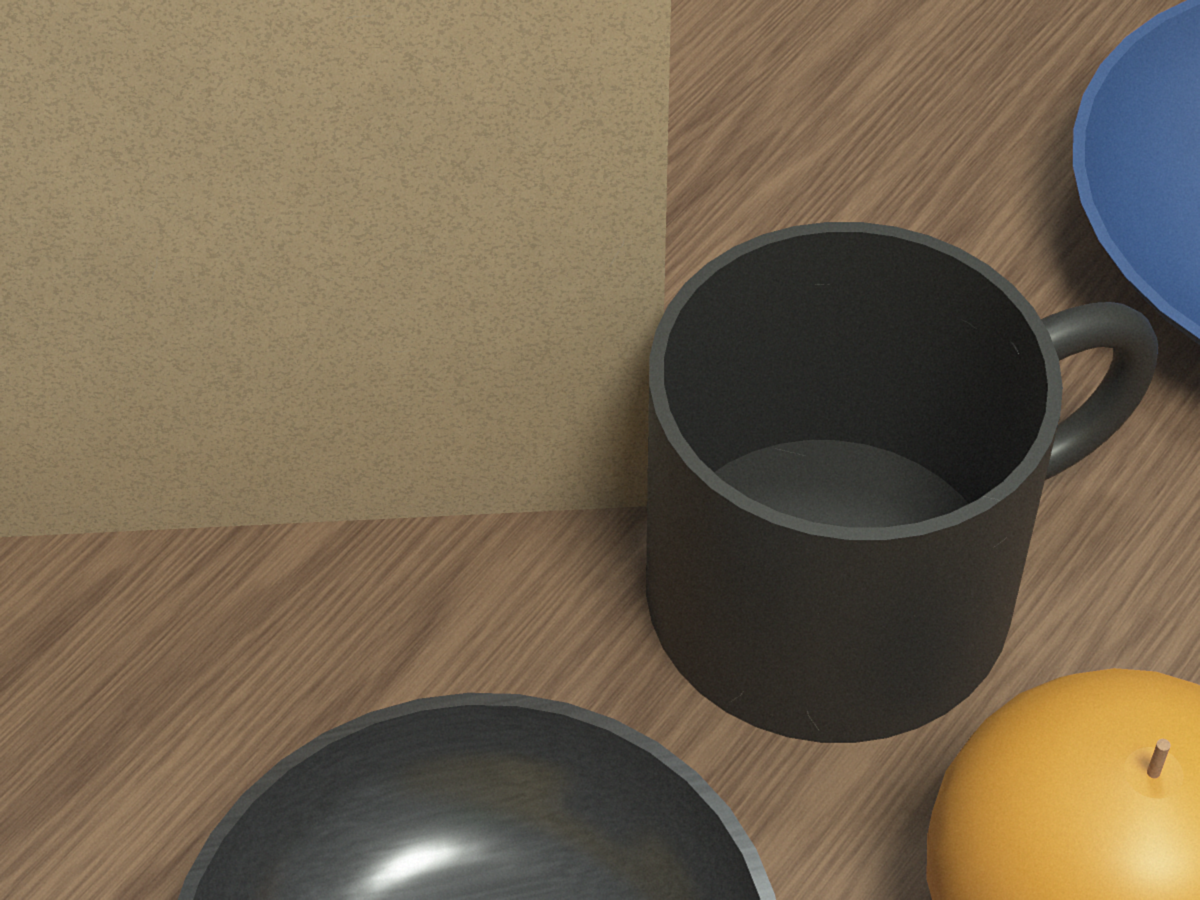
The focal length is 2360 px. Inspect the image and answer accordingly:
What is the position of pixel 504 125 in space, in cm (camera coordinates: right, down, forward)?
(-1.9, -6.4, 46.4)

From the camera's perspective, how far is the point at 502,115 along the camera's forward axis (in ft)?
1.514

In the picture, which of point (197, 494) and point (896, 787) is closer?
point (896, 787)

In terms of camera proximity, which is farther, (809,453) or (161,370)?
(809,453)

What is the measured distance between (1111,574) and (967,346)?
2.75 inches

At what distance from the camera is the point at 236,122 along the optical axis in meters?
0.459

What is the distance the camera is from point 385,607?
54.9 centimetres

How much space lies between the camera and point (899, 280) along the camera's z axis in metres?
0.524

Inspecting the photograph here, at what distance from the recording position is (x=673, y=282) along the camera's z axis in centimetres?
61.0

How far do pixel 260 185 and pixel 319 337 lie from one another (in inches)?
1.89

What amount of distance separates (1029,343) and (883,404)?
0.064 meters

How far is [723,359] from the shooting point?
535mm

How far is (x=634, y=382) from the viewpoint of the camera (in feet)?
1.736

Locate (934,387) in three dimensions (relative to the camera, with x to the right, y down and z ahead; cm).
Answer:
(7.7, -1.4, 54.5)

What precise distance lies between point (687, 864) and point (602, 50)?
0.168 meters

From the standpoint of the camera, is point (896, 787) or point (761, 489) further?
point (761, 489)

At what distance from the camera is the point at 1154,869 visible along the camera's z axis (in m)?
0.432
